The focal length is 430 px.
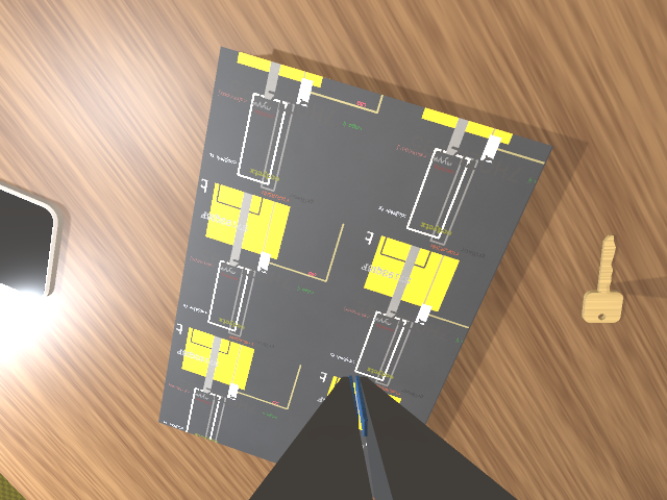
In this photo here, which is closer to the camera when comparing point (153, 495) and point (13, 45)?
point (13, 45)

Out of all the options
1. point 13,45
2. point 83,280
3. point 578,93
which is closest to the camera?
point 578,93

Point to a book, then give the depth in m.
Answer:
(331, 251), 0.232 m

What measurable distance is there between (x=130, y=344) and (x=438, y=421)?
8.63 inches

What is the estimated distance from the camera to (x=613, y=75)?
0.679 feet

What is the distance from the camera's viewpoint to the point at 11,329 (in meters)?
0.317

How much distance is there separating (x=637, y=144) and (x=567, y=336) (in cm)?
11.2

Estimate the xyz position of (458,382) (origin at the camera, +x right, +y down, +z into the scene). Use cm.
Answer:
(7.9, 8.5, 27.5)

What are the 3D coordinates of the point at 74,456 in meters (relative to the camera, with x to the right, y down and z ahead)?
(-0.212, 0.169, 0.351)

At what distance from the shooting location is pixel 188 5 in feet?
0.742

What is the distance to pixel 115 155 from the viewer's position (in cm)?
26.0

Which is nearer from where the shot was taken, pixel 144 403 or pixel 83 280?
pixel 83 280

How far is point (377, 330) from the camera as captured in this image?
0.798 ft

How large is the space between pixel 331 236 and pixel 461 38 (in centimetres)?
11.8

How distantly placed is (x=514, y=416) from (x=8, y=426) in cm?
39.1

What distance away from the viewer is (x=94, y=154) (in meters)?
0.262

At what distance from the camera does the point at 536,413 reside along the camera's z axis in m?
0.273

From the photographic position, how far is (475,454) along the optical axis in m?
0.290

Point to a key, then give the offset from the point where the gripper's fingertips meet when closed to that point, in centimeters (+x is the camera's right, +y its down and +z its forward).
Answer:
(603, 294), offset (14.4, -1.7, 10.4)
